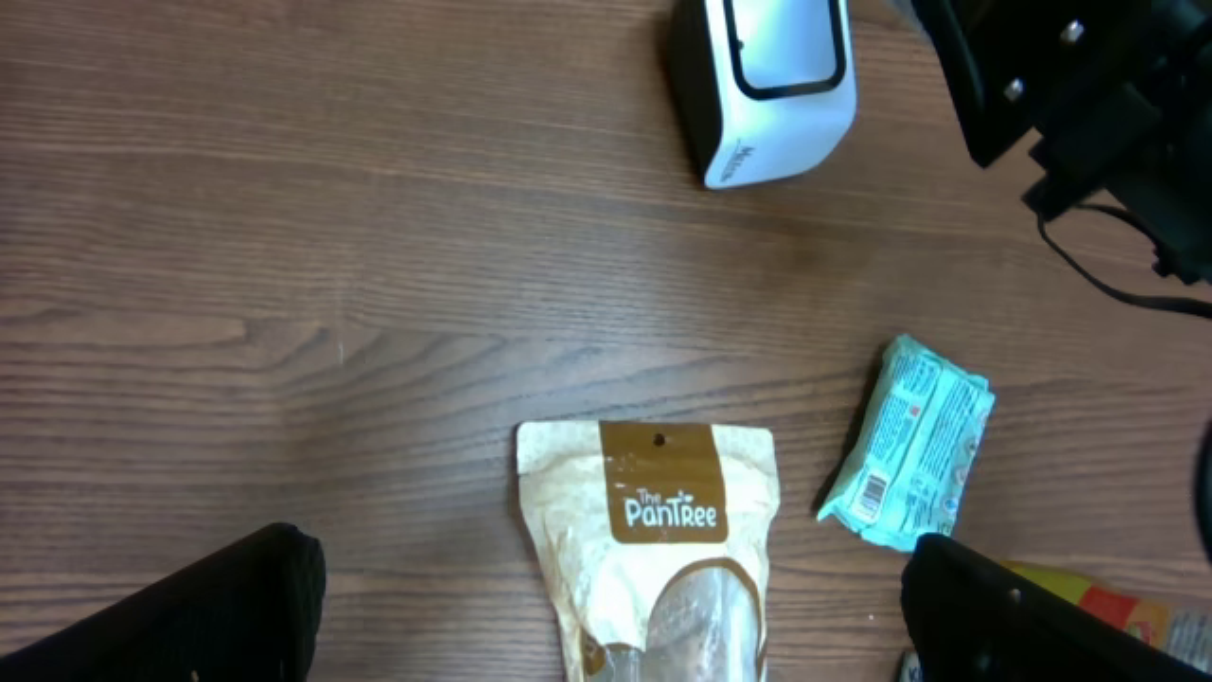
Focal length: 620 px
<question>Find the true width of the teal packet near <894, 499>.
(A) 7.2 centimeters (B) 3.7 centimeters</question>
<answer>A</answer>
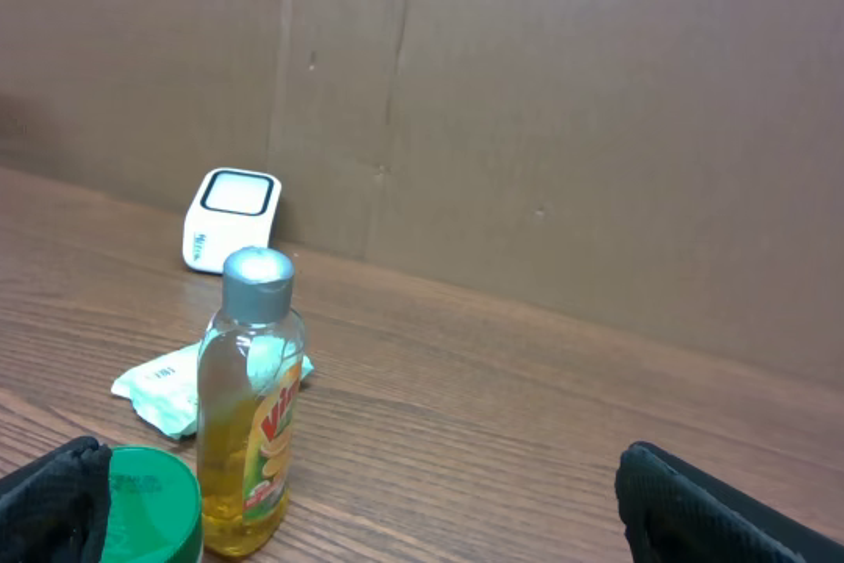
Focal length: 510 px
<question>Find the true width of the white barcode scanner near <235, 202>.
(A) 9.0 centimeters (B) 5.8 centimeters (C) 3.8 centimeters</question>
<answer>A</answer>
